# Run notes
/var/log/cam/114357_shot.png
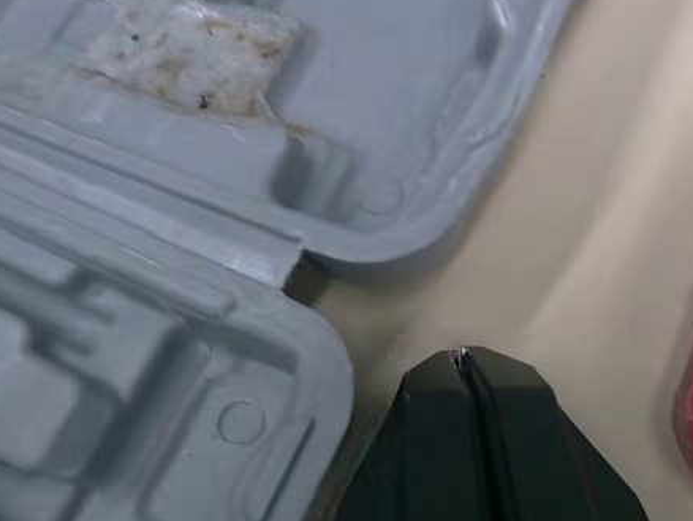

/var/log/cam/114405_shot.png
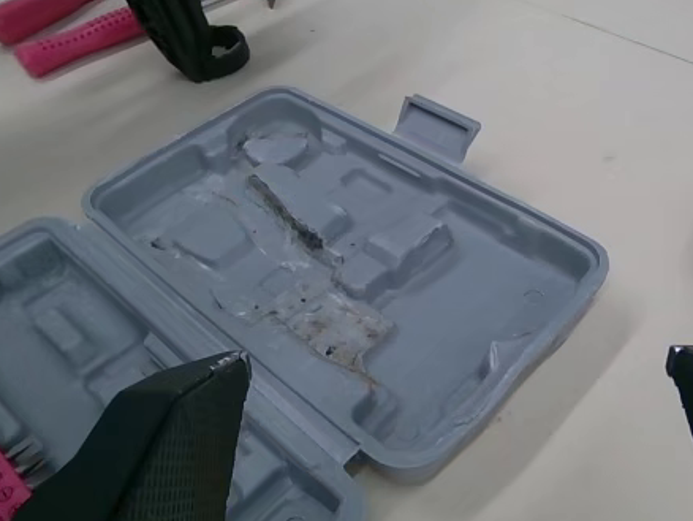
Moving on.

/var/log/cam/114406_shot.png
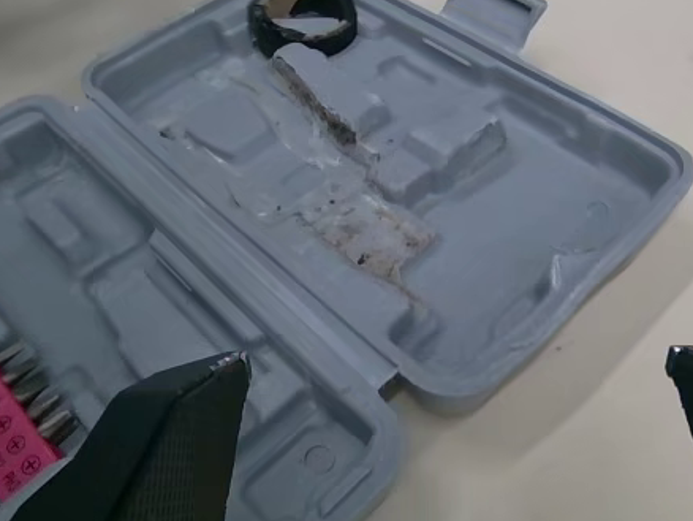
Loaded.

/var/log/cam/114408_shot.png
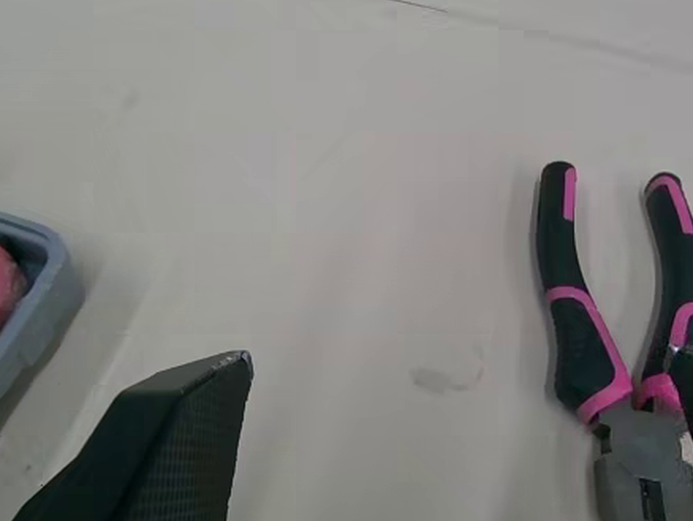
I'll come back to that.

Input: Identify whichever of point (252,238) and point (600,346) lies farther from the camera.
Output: point (252,238)
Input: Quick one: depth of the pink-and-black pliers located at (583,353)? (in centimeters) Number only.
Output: 18.3
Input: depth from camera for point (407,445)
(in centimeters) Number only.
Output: 18.3
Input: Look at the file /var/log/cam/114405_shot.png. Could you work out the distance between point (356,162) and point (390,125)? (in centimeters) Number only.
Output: 4.9
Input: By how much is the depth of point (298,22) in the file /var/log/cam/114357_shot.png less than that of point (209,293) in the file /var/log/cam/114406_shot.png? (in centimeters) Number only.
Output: 4.8
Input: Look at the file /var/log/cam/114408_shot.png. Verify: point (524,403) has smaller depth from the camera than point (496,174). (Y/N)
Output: Y
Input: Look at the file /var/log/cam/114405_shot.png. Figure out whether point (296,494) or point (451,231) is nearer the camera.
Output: point (296,494)
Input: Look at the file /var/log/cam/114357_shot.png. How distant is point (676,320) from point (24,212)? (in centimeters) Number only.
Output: 11.4
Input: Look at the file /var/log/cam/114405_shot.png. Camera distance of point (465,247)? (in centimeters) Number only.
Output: 25.7
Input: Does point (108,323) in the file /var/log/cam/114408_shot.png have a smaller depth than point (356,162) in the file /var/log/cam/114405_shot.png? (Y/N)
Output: Y
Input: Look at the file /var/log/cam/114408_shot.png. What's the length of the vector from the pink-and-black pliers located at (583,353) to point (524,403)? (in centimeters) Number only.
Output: 2.4
